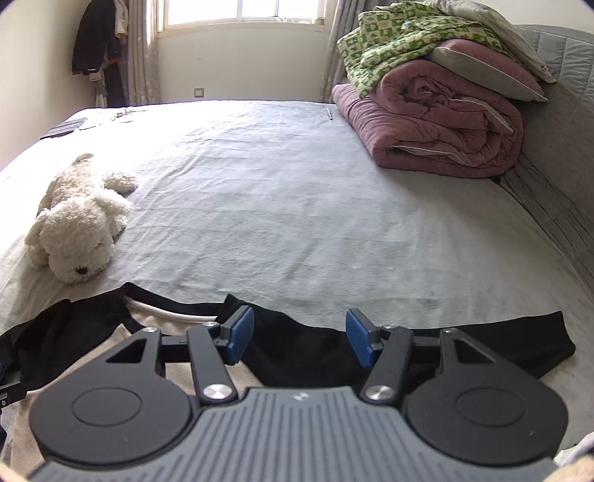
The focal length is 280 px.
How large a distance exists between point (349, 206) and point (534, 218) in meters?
0.534

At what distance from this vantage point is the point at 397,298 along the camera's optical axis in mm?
347

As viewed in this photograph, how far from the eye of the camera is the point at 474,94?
555mm

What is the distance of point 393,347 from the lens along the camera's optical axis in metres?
0.080

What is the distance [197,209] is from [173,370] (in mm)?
299

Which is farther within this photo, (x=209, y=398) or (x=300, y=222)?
(x=300, y=222)

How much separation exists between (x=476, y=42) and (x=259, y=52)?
181.3cm

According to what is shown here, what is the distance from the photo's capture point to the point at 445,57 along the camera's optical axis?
48.6cm

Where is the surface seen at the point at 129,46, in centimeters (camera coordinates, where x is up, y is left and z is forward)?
(160.0, 136.0, 144.9)

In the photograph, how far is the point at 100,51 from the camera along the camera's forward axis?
1.272 m

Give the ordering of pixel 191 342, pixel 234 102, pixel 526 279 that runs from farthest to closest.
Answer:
1. pixel 234 102
2. pixel 526 279
3. pixel 191 342

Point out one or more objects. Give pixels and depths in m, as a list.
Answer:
- plush dog (80, 222): 0.283 m

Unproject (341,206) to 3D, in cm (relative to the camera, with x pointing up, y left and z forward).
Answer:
(7.3, -7.9, 50.2)

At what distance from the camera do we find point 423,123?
605 millimetres

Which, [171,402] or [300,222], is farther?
[300,222]

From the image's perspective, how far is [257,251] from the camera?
399 mm

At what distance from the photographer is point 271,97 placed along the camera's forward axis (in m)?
1.987

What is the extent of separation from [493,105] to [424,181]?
0.343 m
